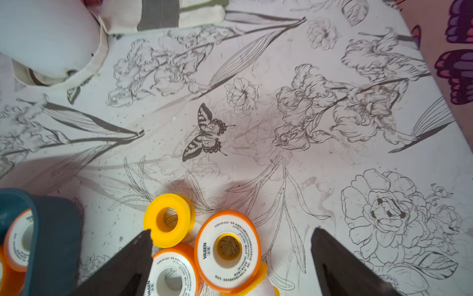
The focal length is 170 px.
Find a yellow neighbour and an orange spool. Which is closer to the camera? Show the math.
Yellow neighbour: at (153, 217), depth ~ 20.6 cm
Orange spool: at (204, 251), depth ~ 17.4 cm
Compare the depths: 17.4 < 20.6
Closer: orange spool
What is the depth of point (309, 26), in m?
0.29
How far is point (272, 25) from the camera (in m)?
0.30
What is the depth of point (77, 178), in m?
0.25
